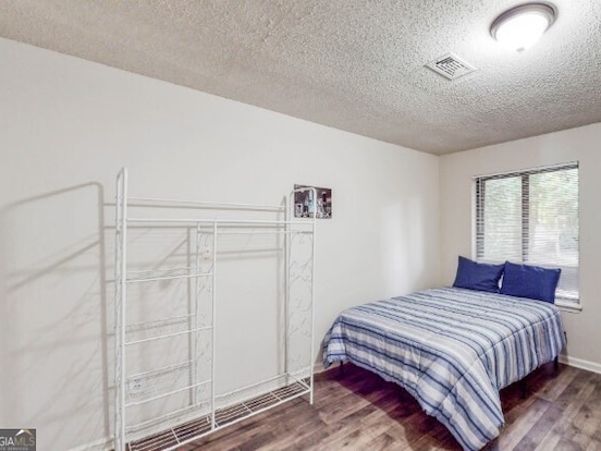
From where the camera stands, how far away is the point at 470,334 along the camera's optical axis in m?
2.17

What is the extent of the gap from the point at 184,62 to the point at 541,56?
6.76 ft

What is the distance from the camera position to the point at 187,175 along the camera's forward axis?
2.30 m

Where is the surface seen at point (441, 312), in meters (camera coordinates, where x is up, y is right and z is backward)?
(-0.75, 1.23, -2.73)

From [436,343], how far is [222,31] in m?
2.23

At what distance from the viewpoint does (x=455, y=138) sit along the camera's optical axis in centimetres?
338

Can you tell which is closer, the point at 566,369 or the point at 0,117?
the point at 0,117

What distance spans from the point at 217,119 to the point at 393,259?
2381mm

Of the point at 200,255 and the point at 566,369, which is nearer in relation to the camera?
the point at 200,255

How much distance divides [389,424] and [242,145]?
2273mm

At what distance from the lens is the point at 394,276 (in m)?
3.63

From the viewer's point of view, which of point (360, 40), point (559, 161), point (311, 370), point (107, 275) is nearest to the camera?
point (360, 40)

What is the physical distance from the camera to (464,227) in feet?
12.8

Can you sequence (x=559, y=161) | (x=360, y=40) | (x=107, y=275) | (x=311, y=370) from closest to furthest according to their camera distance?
(x=360, y=40)
(x=107, y=275)
(x=311, y=370)
(x=559, y=161)

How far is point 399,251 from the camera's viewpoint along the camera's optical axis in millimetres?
3689

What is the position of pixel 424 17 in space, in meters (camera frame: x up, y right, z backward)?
(0.96, 0.57, -1.46)

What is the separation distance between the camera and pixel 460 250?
3.94 meters

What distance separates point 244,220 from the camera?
2457mm

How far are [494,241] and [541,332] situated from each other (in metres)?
1.36

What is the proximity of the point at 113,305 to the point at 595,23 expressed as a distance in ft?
9.71

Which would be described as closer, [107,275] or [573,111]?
[107,275]

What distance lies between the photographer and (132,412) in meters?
2.08

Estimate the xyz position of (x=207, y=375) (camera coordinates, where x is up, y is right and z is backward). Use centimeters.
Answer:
(-107, -66, -235)
